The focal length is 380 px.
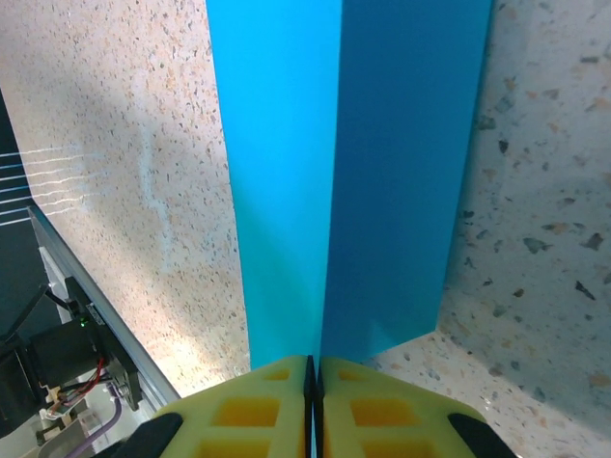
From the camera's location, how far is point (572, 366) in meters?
0.077

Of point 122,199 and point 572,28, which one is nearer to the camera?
point 572,28

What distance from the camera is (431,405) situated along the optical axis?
0.207 feet

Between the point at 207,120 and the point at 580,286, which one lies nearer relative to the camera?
the point at 580,286

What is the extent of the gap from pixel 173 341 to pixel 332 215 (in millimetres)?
235

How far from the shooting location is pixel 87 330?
419 millimetres

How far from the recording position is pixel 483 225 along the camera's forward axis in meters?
0.083

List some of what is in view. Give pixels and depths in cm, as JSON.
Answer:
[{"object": "speckled table", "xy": [142, 143], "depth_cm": 20.6}]

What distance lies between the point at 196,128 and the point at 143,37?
5.4cm

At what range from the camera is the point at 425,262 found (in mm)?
85

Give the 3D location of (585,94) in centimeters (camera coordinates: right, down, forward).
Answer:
(4.8, -2.3, 6.4)

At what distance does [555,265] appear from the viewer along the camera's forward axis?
75 mm

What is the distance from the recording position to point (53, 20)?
256mm

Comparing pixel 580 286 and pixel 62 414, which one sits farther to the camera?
pixel 62 414

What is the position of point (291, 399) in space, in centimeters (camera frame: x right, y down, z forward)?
(-0.2, 3.0, 6.6)

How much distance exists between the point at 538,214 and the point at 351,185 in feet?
0.126

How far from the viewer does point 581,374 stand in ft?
0.251

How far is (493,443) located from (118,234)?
0.955 feet
